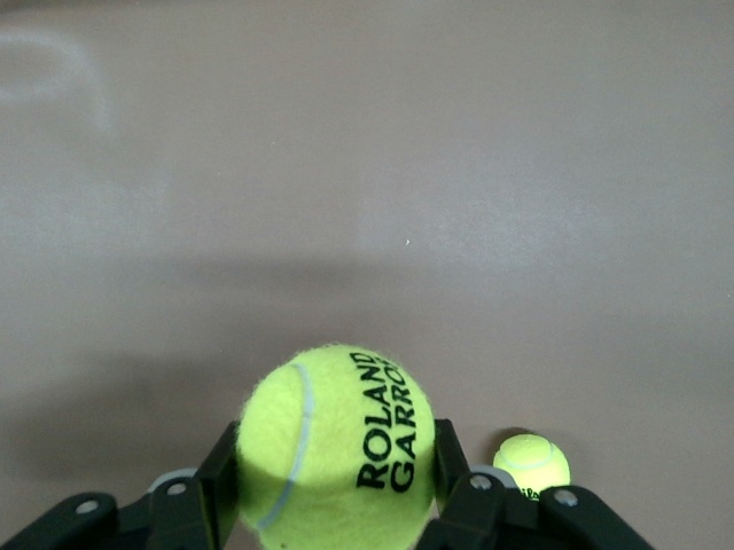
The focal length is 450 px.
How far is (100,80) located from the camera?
1.527ft

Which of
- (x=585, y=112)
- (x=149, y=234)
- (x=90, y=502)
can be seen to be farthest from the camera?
(x=149, y=234)

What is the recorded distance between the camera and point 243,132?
455mm

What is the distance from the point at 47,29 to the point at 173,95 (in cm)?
15.6

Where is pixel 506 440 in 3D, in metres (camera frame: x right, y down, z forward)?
(0.134, 0.161, 0.434)

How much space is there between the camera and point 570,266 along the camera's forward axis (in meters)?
0.43

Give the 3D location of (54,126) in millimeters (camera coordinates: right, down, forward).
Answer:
(-339, -162, 473)

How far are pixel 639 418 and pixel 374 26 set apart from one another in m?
0.47

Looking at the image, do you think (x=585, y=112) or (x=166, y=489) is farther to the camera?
(x=585, y=112)

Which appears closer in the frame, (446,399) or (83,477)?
(446,399)

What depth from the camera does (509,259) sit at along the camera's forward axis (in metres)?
0.44

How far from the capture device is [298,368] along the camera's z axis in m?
0.14

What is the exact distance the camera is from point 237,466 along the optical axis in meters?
0.13

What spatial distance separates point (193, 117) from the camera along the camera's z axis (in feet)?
1.50

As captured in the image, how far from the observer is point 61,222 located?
480mm

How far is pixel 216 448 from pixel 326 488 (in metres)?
0.04

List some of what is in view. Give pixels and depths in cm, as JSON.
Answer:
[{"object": "ball", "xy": [337, 441], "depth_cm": 11.6}]

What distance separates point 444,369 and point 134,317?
1.101 feet
